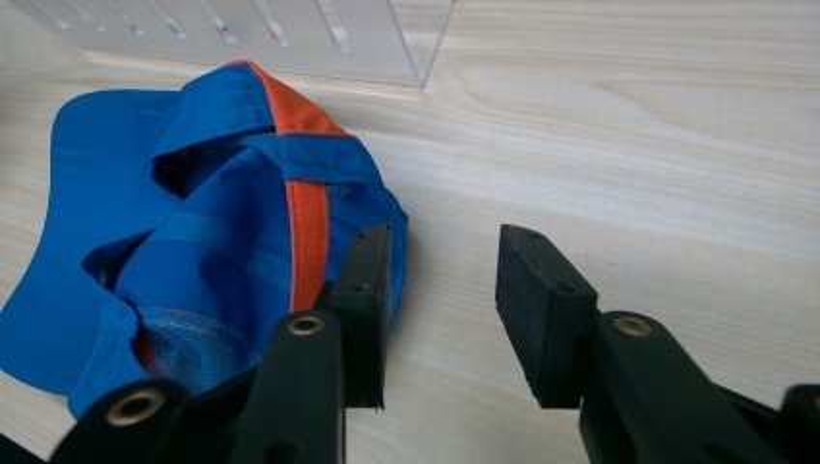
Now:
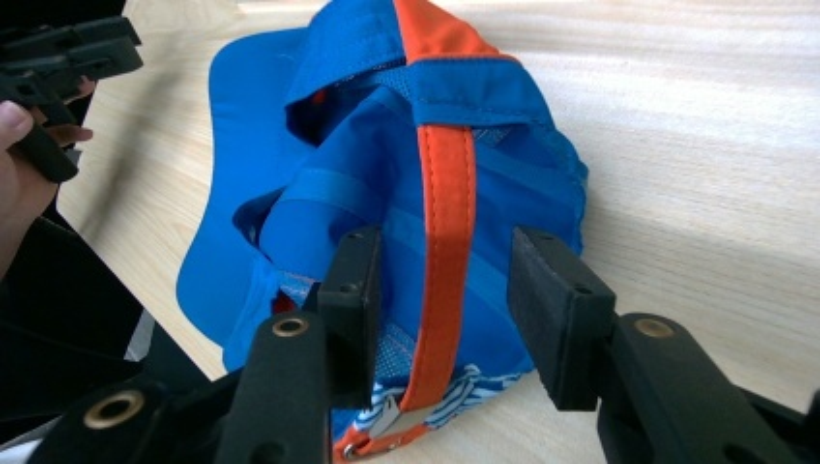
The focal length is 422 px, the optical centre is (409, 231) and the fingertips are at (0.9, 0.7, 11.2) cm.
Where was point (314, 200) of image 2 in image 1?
[185, 240]
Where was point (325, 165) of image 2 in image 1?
[196, 210]
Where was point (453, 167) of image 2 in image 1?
[312, 211]
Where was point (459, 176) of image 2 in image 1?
[316, 218]
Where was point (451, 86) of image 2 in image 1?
[310, 153]
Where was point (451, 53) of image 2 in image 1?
[310, 130]
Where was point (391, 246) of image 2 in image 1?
[256, 283]
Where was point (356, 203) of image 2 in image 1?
[225, 245]
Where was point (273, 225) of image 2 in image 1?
[138, 264]
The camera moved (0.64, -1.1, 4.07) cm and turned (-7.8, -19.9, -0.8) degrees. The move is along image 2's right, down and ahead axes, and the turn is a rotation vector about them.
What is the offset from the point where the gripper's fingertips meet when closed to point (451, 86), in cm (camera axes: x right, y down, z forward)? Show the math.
In image 1: (310, 153)
Lens distortion: small
Corrected for the turn = (310, 153) rotated by (7.8, 19.9, 0.8) degrees = (459, 93)
Shift in x = 459 − 451 = 8 px, too small to triangulate
Depth by eye ≈ 11.1 cm
Right of the camera = (x − centre x) × depth ÷ focal length = (451 − 409) × 11.1 ÷ 422 = 1.1 cm
Down from the camera = (y − centre y) × depth ÷ focal length = (86 − 231) × 11.1 ÷ 422 = -3.8 cm
Offset = (right, down, depth) − fingertips = (1.1, -3.8, 11.1) − (0.9, 0.7, 11.2) = (0.2, -4.5, -0.1) cm
If I closed now, would that point be between the fingertips? no
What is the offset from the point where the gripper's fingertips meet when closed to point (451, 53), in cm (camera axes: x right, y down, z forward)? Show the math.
In image 1: (310, 130)
Lens distortion: small
Corrected for the turn = (310, 130) rotated by (7.8, 19.9, 0.8) degrees = (460, 69)
Shift in y = 69 − 53 = 16 px
Pixels from centre = 69 − 231 = -162 px
Depth = (focal length × move down − pixels from centre × move ahead) ÷ shift = (422 × (-1.1) − (-162) × 4.07) ÷ 16 = (-464.2 − (-659.34)) ÷ 16 = 195.14 ÷ 16 = 12.2 cm
Right of the camera = (x − centre x) × depth ÷ focal length = (451 − 409) × 12.2 ÷ 422 = 1.2 cm
Down from the camera = (y − centre y) × depth ÷ focal length = (53 − 231) × 12.2 ÷ 422 = -5.1 cm
Offset = (right, down, depth) − fingertips = (1.2, -5.1, 12.2) − (0.9, 0.7, 11.2) = (0.3, -5.8, 1.0) cm
If I closed now, would that point be between the fingertips? no
